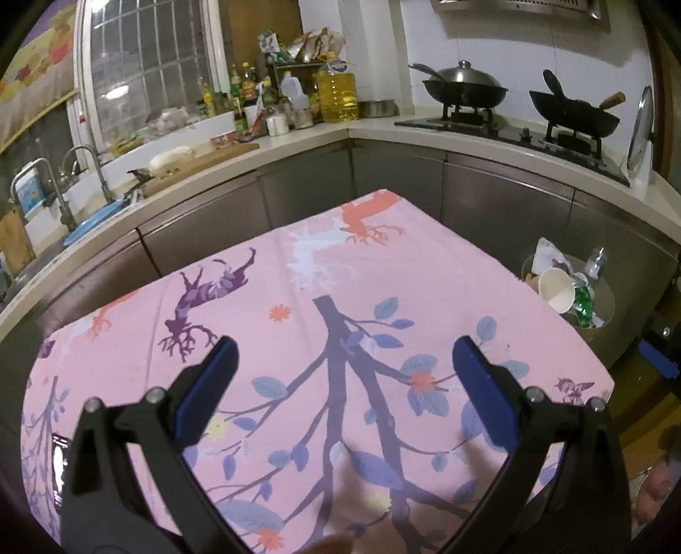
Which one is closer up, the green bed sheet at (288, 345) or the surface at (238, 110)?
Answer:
Not visible.
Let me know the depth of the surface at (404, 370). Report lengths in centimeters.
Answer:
26.2
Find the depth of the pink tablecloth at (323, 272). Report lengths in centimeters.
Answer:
40.1
